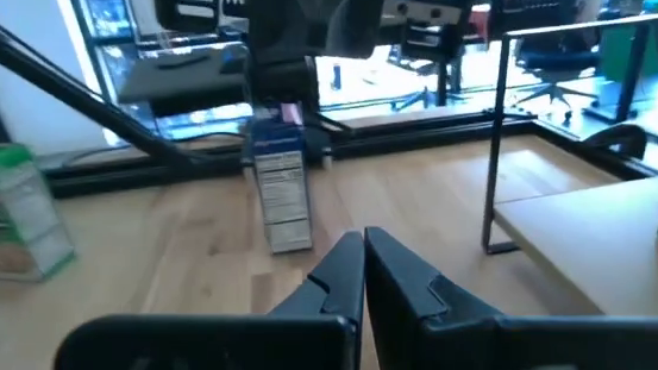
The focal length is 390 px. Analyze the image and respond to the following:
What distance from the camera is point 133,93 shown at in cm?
80.4

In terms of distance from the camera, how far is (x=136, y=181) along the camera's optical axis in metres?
0.52

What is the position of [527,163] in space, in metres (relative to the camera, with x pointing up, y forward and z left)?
(0.027, 0.483, -0.249)

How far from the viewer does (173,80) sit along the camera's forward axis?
2.864ft

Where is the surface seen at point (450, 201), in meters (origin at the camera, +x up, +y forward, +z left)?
(-0.018, 0.418, -0.131)

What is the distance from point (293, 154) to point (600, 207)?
0.809 feet

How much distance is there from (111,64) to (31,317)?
11.532 feet

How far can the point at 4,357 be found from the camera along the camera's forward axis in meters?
0.28

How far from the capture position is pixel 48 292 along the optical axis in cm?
33.7

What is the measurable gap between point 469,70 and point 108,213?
3410 millimetres

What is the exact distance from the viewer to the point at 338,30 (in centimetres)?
20.8

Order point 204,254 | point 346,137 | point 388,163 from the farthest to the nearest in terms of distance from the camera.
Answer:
1. point 346,137
2. point 388,163
3. point 204,254

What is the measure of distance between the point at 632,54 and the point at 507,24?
1481 mm

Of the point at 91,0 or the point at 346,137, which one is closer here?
the point at 346,137

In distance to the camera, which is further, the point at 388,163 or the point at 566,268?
the point at 388,163

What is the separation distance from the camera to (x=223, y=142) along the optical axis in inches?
24.76

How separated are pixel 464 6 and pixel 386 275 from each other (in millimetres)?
205

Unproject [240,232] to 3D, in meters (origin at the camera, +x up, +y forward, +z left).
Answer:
(-0.049, 0.400, 0.091)

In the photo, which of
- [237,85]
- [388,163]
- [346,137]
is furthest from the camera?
[237,85]

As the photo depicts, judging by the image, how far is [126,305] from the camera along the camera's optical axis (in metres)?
0.32

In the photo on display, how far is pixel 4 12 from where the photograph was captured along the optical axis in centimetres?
265.2

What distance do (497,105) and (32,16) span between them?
11.530 ft

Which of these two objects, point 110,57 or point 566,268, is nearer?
point 566,268
